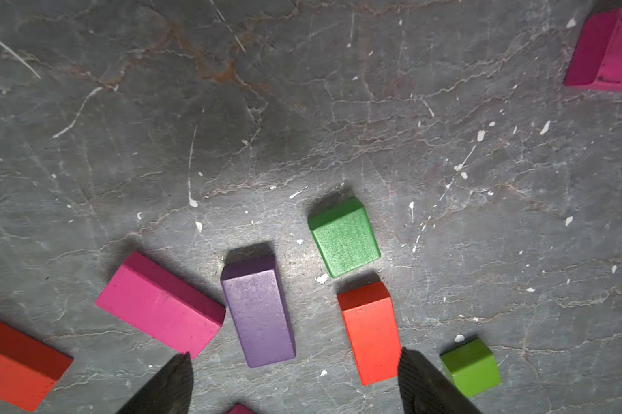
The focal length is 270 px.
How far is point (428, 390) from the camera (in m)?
0.08
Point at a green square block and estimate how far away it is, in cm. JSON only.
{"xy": [341, 229], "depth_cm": 13.6}
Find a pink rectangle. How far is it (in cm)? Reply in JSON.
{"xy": [146, 296], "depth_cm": 13.8}
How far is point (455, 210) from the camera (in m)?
0.15
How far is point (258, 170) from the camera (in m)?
0.14
